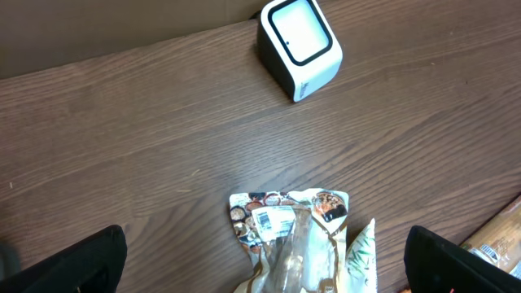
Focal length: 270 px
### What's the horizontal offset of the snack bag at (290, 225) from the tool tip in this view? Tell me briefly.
Around 3.4 centimeters to the right.

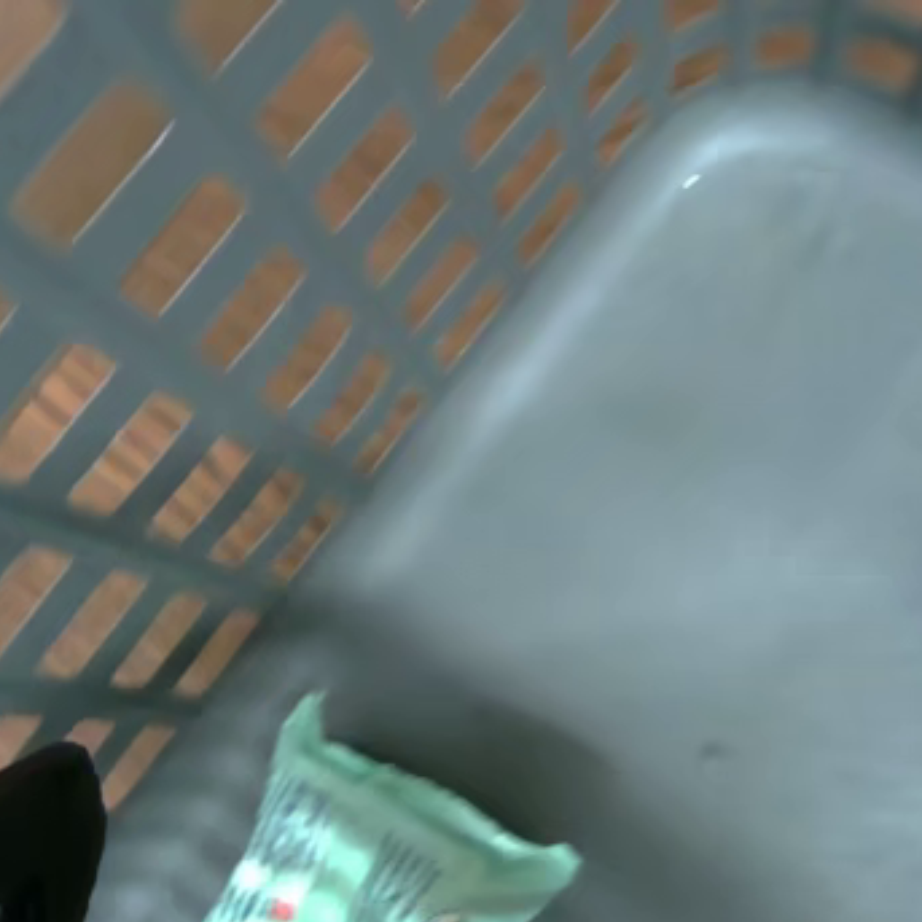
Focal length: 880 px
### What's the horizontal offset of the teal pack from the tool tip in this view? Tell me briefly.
Around 4.0 centimeters to the left.

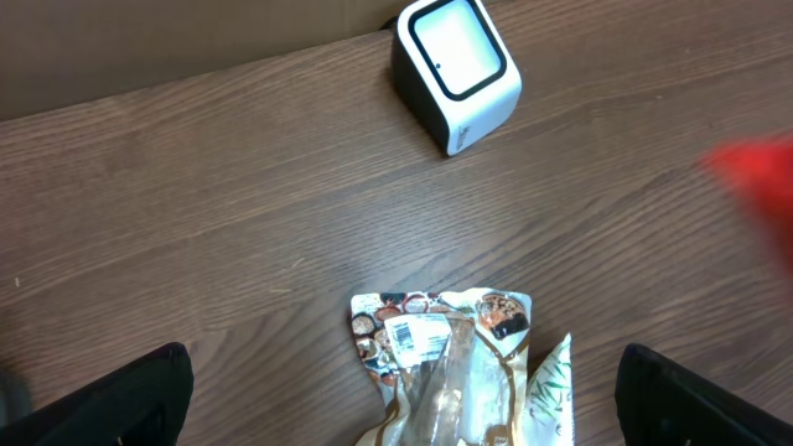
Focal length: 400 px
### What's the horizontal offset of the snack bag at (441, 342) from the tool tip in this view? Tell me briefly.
Around 3.4 centimeters to the right.

